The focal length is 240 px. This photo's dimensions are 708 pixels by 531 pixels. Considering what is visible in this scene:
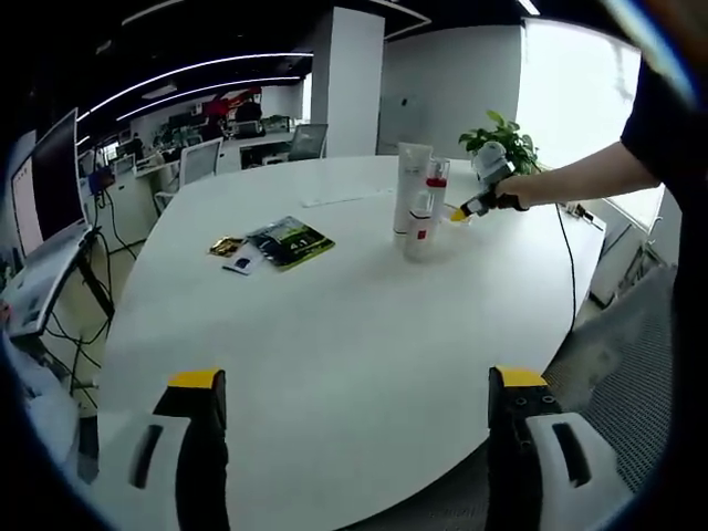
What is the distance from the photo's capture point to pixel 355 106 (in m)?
2.47

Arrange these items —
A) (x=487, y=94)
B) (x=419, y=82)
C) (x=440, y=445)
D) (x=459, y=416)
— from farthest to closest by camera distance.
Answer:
(x=419, y=82)
(x=487, y=94)
(x=459, y=416)
(x=440, y=445)

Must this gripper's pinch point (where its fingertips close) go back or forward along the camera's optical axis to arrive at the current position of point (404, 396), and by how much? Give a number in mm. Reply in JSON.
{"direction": "forward", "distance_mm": 79}

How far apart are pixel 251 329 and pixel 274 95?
20.309 feet

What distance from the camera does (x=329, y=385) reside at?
0.690ft

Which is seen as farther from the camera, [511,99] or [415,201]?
[511,99]

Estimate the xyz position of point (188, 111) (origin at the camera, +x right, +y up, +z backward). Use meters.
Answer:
(-3.426, 3.098, -2.972)

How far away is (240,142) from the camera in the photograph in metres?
2.15

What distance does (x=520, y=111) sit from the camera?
1.61m

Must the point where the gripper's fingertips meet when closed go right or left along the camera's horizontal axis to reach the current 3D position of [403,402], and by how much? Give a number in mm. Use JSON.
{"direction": "right", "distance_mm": 46}

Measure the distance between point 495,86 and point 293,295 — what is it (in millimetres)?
2928

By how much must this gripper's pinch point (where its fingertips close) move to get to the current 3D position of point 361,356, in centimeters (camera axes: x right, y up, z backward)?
(0.5, -4.9, -11.6)

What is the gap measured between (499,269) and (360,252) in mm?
265

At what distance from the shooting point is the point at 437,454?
0.494 ft

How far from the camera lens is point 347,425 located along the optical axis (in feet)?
0.58

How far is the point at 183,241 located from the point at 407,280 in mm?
478

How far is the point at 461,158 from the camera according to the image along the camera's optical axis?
8.188 ft

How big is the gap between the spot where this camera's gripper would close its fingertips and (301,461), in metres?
0.13

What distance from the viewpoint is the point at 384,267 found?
371 mm

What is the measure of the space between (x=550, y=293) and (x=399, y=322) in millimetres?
315

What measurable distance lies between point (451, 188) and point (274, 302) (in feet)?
2.42

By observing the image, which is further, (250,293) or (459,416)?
(250,293)

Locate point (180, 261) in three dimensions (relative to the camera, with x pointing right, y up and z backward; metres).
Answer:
(-0.344, 0.007, -0.357)

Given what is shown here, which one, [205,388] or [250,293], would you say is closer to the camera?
[205,388]

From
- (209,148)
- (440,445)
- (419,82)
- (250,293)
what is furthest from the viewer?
(419,82)

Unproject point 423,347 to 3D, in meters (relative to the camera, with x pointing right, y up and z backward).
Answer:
(0.074, -0.096, -0.251)

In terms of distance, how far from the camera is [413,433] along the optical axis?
17.0 cm
